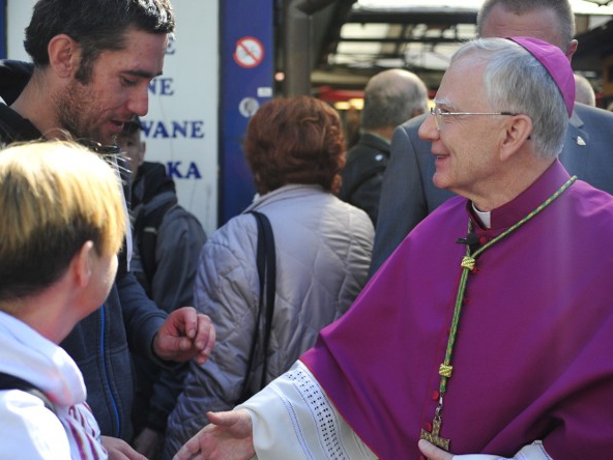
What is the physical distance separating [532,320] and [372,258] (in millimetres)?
1138

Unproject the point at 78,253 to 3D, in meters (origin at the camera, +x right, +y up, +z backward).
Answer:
(-0.42, -0.04, -1.62)

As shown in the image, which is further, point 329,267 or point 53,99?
point 329,267

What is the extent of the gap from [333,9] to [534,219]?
22.0ft

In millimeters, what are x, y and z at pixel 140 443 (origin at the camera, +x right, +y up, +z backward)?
(-707, -910, -3704)

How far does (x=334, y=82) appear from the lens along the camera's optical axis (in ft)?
59.5

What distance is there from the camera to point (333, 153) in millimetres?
3584

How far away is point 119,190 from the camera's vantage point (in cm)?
187

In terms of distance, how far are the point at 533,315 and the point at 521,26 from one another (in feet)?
4.40

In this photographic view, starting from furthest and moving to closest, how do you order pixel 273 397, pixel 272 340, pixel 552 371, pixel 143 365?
pixel 143 365
pixel 272 340
pixel 273 397
pixel 552 371

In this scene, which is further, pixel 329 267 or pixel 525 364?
pixel 329 267

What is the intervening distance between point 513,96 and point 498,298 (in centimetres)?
52

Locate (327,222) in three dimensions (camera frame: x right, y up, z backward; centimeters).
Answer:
(8, 3, -346)

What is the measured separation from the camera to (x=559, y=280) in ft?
7.09

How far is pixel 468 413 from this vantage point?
220 cm

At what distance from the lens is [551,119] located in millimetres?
2307

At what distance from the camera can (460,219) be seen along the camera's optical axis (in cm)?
256

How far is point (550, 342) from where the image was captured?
211 cm

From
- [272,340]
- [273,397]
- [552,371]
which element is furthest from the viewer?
[272,340]

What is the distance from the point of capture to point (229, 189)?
15.6 ft

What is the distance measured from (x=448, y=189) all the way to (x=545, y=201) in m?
0.25

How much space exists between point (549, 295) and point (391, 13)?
9.54 metres

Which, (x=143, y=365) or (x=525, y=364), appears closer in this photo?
(x=525, y=364)
